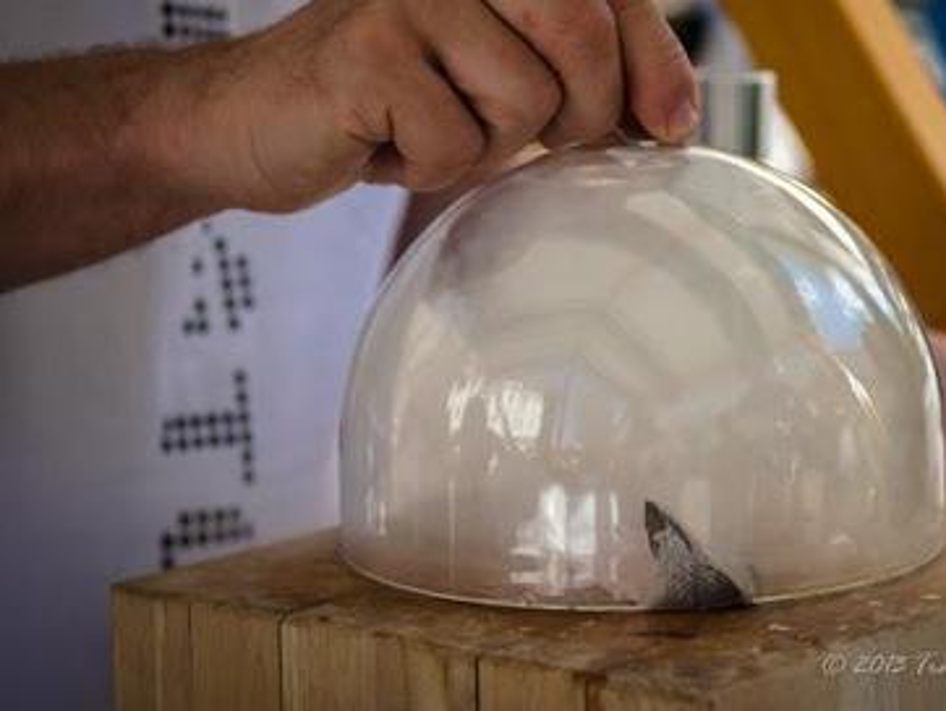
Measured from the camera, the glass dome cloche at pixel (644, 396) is 1.117 metres away.
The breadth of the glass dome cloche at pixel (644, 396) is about 0.210 metres.
